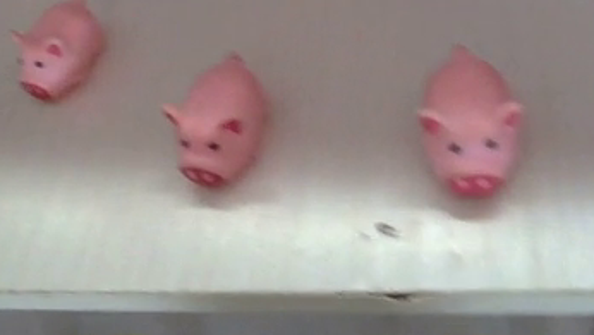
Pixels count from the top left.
Query: From what you can see, is the small pink plastic pig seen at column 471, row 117 narrow enough to fit between fingers opened to 7 centimeters? Return a boolean.
Result: True
Query: To be centred horizontally in the shot, must the small pink plastic pig move to the right or to the left?
Result: Left.
